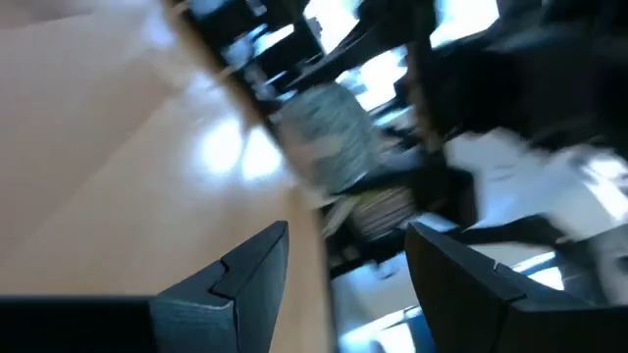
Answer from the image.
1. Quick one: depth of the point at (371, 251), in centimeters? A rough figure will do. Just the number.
79
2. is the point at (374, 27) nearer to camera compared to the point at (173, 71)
Yes
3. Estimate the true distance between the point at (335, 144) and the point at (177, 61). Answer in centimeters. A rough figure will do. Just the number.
32
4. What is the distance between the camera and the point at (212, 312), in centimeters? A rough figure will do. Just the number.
5
